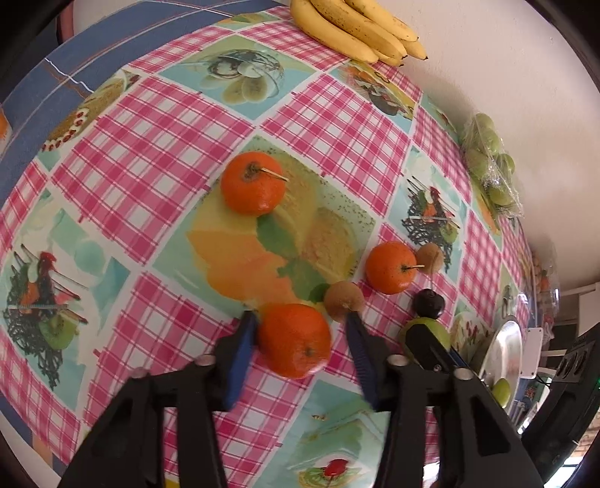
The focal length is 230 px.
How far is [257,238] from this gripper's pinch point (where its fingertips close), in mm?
54

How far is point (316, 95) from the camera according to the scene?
0.181 meters

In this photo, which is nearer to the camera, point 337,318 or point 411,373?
point 411,373

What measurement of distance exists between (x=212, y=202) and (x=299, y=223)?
0.058 m

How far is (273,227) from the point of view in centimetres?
14.5

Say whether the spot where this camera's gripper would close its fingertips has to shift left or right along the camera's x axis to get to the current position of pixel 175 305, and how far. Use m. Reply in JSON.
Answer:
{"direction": "left", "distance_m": 0.069}

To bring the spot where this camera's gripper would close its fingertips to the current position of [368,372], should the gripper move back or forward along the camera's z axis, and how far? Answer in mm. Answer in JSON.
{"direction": "back", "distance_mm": 56}

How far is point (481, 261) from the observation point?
0.776 feet

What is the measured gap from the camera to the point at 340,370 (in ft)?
0.468

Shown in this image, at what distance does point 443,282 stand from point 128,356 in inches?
10.43

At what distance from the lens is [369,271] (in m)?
0.150

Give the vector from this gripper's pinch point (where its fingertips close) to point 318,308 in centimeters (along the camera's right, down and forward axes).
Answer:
(1.3, -0.3, 1.5)

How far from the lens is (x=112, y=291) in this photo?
101 millimetres

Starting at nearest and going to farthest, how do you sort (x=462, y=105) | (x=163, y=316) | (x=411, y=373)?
(x=411, y=373) < (x=163, y=316) < (x=462, y=105)

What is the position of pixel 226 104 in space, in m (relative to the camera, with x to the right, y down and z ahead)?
(-0.058, -0.122, 0.147)

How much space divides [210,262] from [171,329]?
0.046 metres

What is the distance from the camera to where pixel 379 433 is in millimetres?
143

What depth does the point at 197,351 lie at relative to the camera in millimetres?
114

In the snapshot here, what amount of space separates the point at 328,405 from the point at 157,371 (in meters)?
0.113

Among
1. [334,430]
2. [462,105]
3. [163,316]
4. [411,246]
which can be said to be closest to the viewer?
[163,316]

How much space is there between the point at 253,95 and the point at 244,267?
14.5 cm

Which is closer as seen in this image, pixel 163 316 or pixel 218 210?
pixel 163 316

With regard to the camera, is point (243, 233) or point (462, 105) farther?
point (462, 105)

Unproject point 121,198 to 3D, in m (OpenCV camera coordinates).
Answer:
(-0.113, -0.038, 0.111)

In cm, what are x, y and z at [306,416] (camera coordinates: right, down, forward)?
(0.5, 10.6, 12.8)

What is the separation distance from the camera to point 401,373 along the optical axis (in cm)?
6.5

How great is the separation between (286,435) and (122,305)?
0.132m
